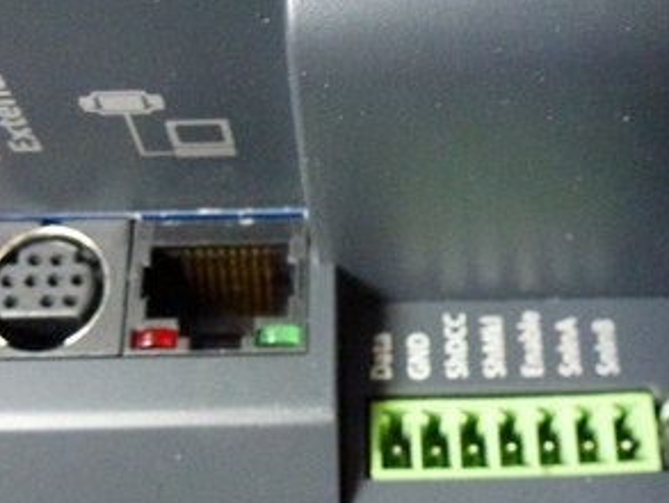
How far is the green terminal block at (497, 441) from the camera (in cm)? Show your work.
Edge pixels: (368, 441), (659, 432)
Actual size ≈ 2.7 cm
Size in the image = sqrt((659 - 368)^2 + (441 - 432)^2) = 291 px
Focal length ≈ 950 px
Depth = focal length * actual size / size in the image = 950 * 2.7 / 291 = 8.8 cm
